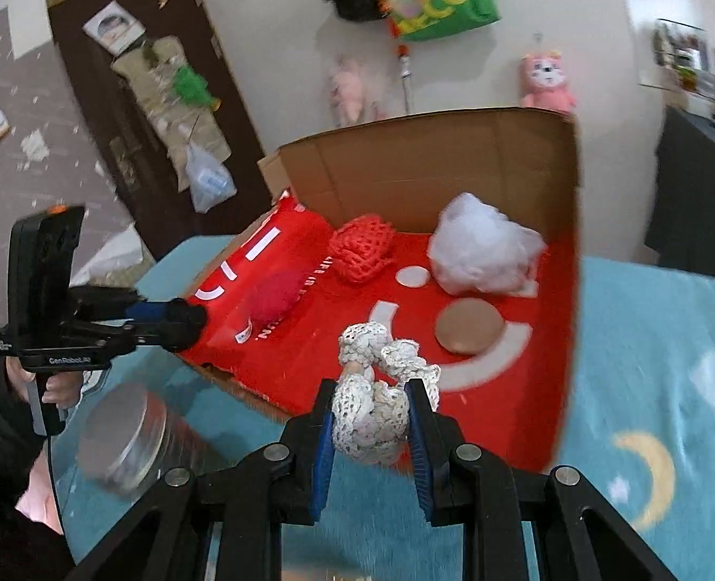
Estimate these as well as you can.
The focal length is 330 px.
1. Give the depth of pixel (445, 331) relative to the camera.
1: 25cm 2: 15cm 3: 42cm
1: 25cm
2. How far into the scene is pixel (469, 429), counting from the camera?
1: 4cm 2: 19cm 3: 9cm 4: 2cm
2: 19cm
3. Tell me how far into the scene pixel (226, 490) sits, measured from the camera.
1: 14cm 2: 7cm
2: 7cm
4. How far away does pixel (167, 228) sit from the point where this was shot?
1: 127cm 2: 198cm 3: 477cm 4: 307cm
1: 127cm
